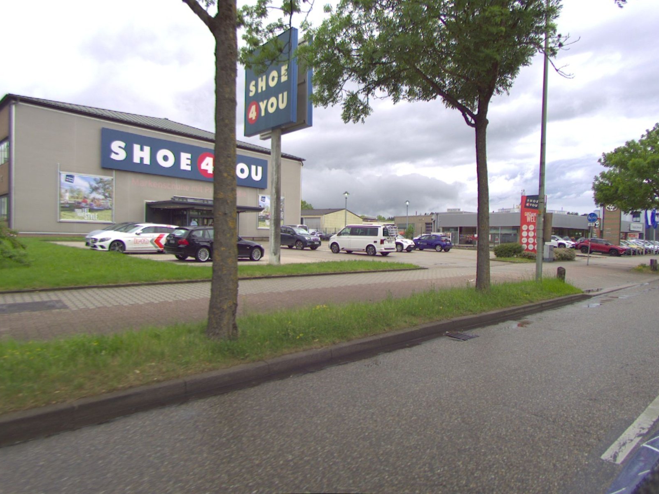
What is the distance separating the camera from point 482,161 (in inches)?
391

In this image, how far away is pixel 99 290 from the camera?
9.14 metres

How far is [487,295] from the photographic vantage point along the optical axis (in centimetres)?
952

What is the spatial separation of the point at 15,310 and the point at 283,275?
7249mm

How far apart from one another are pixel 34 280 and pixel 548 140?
46.9ft

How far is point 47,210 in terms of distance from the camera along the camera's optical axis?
105 feet

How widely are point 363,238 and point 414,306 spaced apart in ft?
63.0

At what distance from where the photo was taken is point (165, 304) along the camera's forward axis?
796 cm

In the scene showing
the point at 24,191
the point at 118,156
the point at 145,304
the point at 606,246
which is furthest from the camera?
the point at 606,246

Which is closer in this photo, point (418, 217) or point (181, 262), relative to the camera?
point (181, 262)

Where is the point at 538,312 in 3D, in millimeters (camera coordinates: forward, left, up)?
(9332, -4756, -1425)

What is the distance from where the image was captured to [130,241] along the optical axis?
1907cm

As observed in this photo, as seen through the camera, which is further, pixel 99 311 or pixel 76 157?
pixel 76 157

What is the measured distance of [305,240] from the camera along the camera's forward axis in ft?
99.5

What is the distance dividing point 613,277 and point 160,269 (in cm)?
1800

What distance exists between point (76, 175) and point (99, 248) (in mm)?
19081

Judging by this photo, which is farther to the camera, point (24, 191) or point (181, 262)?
point (24, 191)

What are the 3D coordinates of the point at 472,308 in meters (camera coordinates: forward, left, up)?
(8.40, -2.93, -1.21)

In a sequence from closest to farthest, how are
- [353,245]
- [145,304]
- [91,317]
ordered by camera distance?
[91,317] < [145,304] < [353,245]

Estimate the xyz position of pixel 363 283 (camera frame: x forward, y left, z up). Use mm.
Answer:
(11906, -974, -1024)

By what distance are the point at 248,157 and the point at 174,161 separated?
8.89 metres

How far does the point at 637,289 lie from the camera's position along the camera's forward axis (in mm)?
14054

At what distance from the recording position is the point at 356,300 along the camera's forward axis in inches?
355
